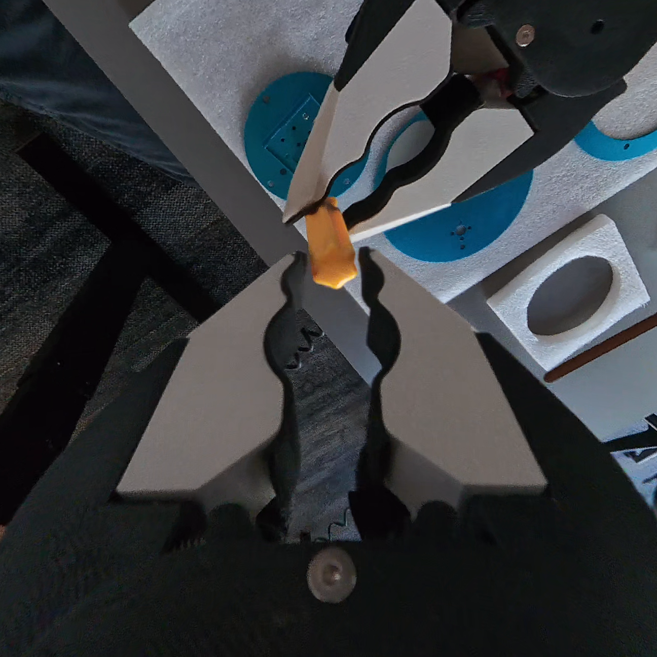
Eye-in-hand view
Looking at this photo, what's the depth of point (653, 553)? Measure in centimeters.
5.8
Looking at this photo, what's the depth of point (229, 138)? Measure in centimeters.
24.3
Looking at this photo, what's the depth of point (228, 337)? Measure in centimeters.
9.6
Looking at this photo, what's the depth of point (538, 538)? Measure in centimeters.
6.0
Looking at this photo, what's the depth of point (343, 466)? Measure in centimeters.
164.9
